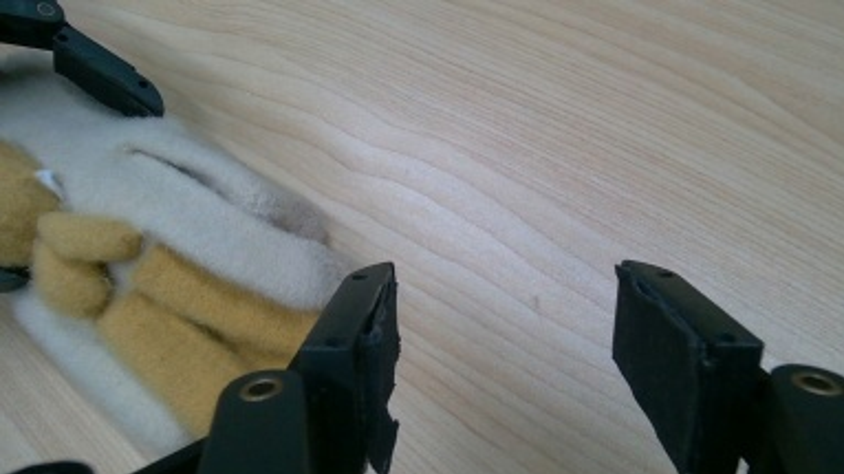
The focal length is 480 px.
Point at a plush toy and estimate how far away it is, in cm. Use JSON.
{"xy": [184, 265], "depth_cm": 15.3}
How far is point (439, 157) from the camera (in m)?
0.198
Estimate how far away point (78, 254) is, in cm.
14.7
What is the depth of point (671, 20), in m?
0.223
